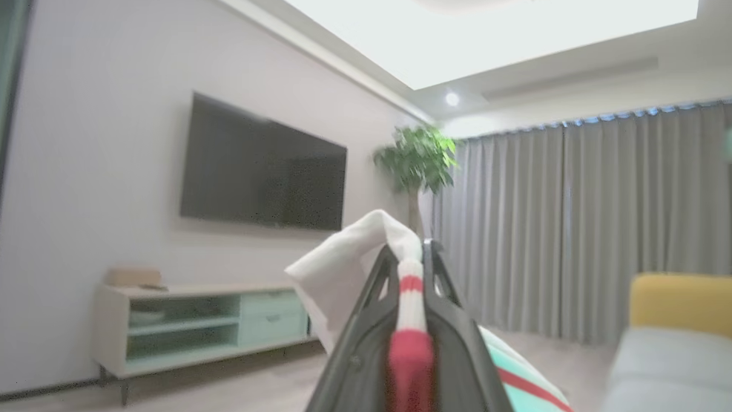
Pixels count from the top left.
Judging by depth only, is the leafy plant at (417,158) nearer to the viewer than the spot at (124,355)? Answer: no
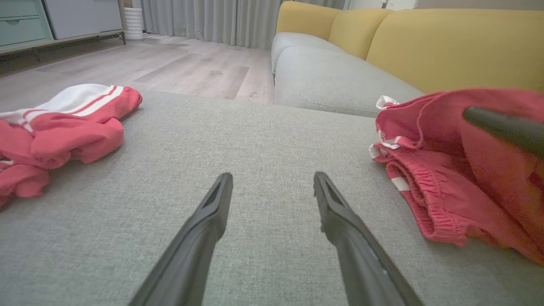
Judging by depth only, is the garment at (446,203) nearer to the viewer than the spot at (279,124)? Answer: yes
